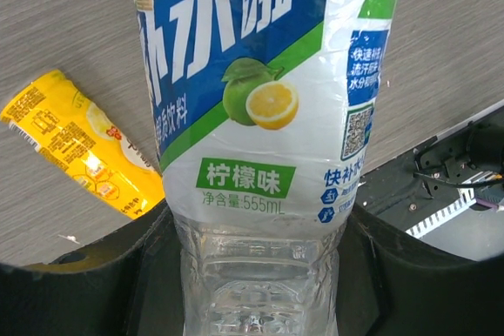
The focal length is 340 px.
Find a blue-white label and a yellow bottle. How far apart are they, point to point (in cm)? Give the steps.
Blue-white label: at (251, 115), depth ≈ 7.2 cm
Yellow bottle: at (77, 151), depth ≈ 30.7 cm
Gap across the image ≈ 17.0 cm
Depth gap = 30.7 - 7.2 = 23.5 cm
Straight-line distance = √(gap across the image² + depth gap²) = √(17.0² + 23.5²) = 29.0 cm
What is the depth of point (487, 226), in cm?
52.2
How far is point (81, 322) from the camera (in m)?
0.056
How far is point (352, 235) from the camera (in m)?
0.096
